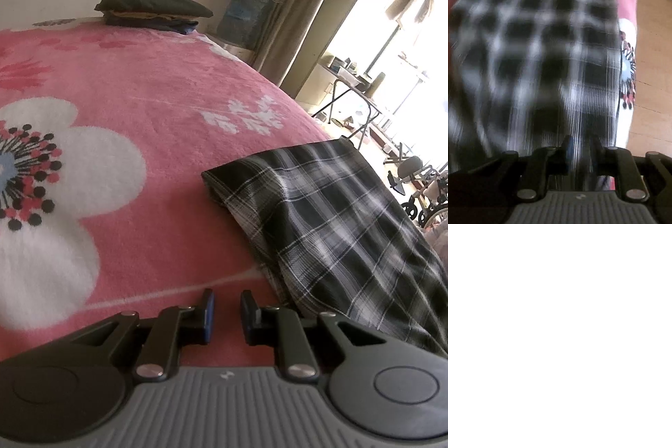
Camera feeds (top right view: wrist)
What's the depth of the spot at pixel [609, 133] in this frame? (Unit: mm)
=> The spot at pixel [609, 133] sits about 205 millimetres away.
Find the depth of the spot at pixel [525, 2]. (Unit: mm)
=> About 269 millimetres from the camera.
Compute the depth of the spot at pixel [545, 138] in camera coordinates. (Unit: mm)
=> Looks like 198 millimetres.
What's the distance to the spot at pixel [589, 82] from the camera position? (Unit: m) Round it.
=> 0.22 metres.
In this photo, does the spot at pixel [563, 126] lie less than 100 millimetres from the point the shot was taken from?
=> No
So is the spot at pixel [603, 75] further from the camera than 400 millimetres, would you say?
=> No
